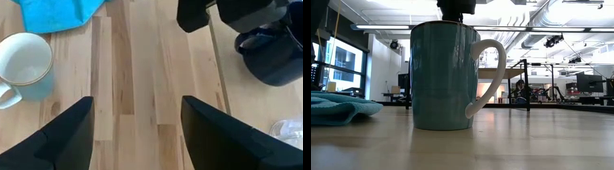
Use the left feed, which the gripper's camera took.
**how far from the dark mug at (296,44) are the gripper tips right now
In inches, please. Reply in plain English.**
Close to 12 in.

